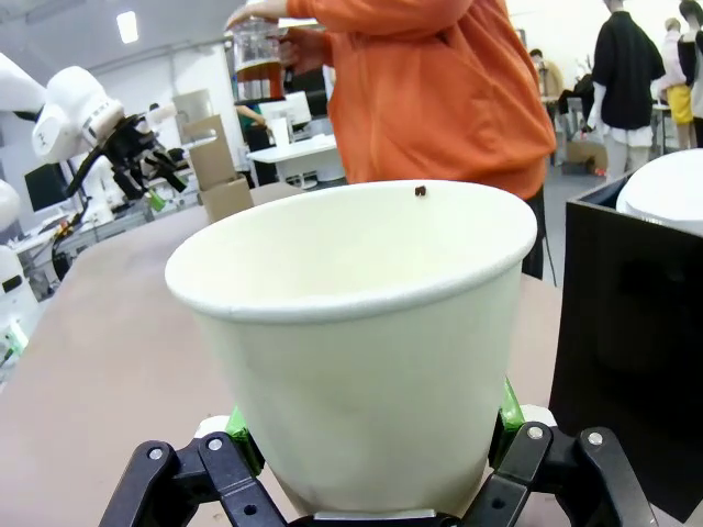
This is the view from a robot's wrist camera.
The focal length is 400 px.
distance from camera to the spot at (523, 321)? Approx. 31 cm
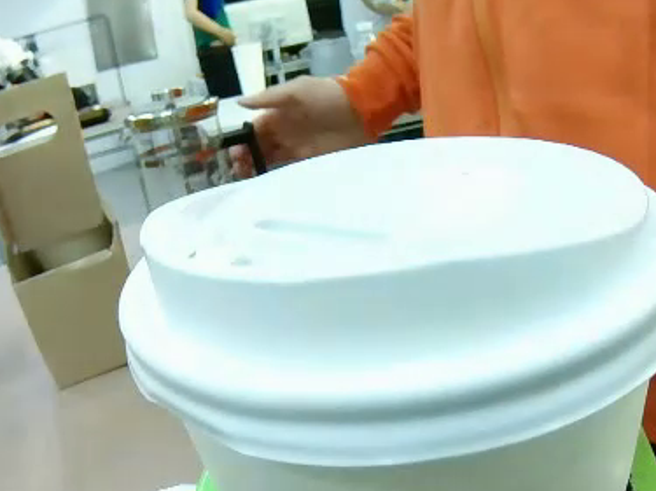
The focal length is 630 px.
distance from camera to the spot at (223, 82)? Approx. 439 cm
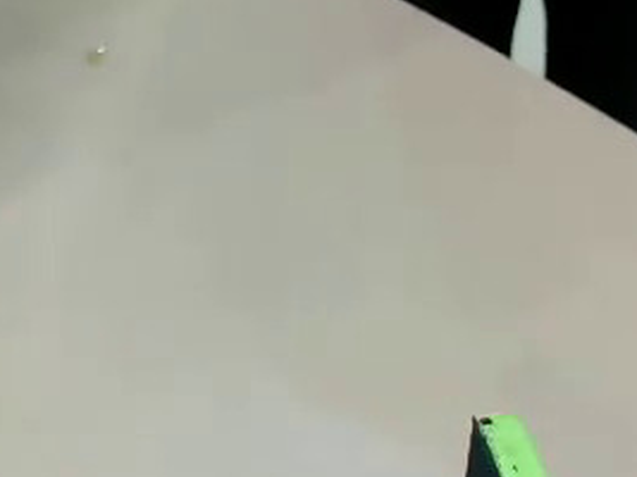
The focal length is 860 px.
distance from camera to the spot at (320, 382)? Approx. 38 cm
